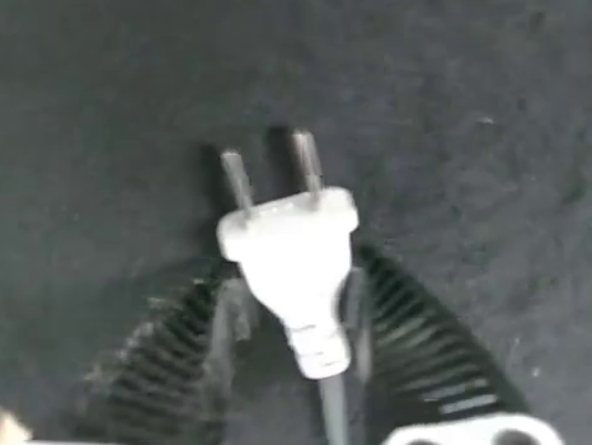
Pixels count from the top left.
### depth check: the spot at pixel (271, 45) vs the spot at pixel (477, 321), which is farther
spot at pixel (477, 321)

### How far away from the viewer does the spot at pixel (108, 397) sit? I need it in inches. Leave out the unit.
3.4

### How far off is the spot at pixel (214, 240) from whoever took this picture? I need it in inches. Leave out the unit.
4.5

